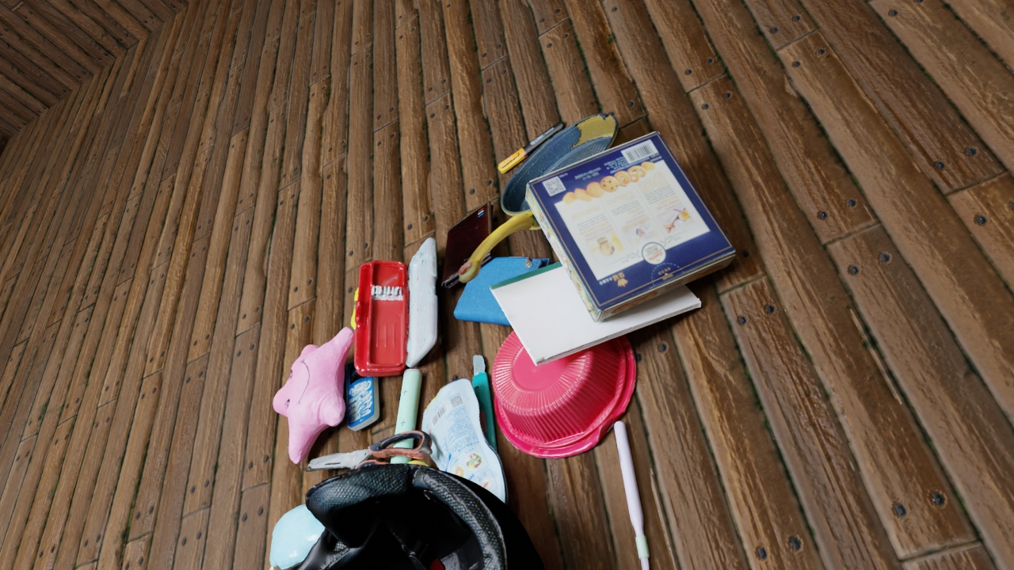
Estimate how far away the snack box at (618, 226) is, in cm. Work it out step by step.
Endpoints: (557, 257), (700, 195)
Real size: about 18.2 cm
Size in the image = sqrt((700 - 557)^2 + (257 - 195)^2) = 156 px
Focal length: about 730 px
Depth = focal length * real size / size in the image = 730 * 18.2 / 156 = 85.2 cm
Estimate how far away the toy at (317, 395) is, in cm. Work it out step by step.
Endpoints: (353, 331), (288, 447)
Real size: about 19.6 cm
Size in the image = sqrt((353 - 288)^2 + (447 - 331)^2) = 133 px
Depth = focal length * real size / size in the image = 730 * 19.6 / 133 = 107.6 cm
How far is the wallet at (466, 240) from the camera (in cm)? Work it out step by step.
Endpoints: (490, 203), (440, 284)
Real size: about 14.1 cm
Size in the image = sqrt((490 - 440)^2 + (284 - 203)^2) = 95 px
Depth = focal length * real size / size in the image = 730 * 14.1 / 95 = 108.3 cm
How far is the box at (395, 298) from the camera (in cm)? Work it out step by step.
Endpoints: (433, 238), (358, 373)
Real size: about 22.8 cm
Size in the image = sqrt((433 - 358)^2 + (373 - 238)^2) = 154 px
Depth = focal length * real size / size in the image = 730 * 22.8 / 154 = 108.1 cm
